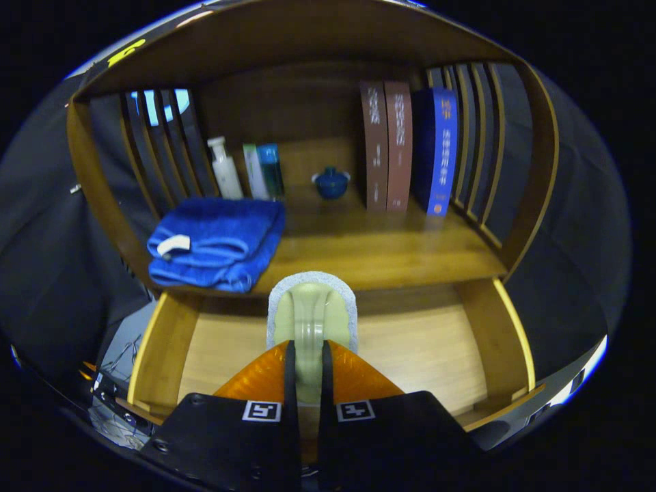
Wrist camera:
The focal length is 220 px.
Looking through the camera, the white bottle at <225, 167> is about three hundred seventy-two millimetres away.
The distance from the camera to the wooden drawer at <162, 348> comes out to two hundred twenty-nine millimetres.
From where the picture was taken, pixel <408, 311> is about three hundred forty-five millimetres away.
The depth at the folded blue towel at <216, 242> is two hundred fifty millimetres.
